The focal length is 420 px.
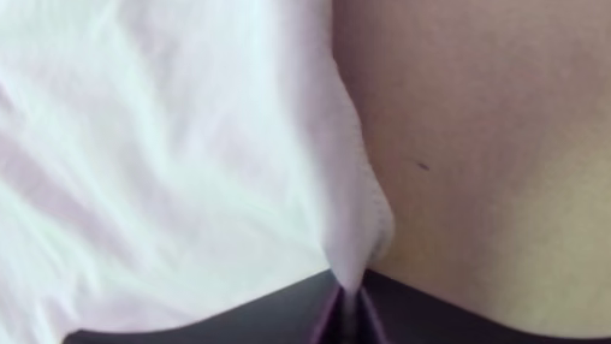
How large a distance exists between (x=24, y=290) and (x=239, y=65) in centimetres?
21.4

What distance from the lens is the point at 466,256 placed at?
4.95 inches

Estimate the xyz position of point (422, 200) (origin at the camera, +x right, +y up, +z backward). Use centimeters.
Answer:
(3.7, -0.9, -12.8)

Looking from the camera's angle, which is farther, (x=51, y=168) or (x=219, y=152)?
(x=51, y=168)

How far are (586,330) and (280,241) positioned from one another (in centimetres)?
11.6

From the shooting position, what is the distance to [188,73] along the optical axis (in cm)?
14.6

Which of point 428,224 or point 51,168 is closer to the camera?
point 428,224

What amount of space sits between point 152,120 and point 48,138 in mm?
75

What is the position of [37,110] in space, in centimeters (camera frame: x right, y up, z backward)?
(-14.0, 3.1, -18.1)

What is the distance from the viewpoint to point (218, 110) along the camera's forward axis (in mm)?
143

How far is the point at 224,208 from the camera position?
0.149 metres

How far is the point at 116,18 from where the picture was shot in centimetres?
15.5

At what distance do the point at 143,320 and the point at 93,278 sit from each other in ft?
0.116

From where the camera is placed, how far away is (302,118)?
12.1 cm

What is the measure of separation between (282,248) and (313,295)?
0.065 m

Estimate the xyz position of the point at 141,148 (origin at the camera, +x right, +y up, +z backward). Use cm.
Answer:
(-6.7, 0.9, -15.9)

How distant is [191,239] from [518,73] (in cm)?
13.1

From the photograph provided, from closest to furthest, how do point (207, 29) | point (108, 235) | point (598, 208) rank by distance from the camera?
point (598, 208), point (207, 29), point (108, 235)

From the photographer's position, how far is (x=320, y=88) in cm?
12.1

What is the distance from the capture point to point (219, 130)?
0.472 ft

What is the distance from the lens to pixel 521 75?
11.1cm

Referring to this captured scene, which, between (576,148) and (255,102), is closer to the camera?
(576,148)

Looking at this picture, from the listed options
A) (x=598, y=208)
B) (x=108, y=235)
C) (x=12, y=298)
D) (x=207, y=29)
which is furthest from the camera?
(x=12, y=298)
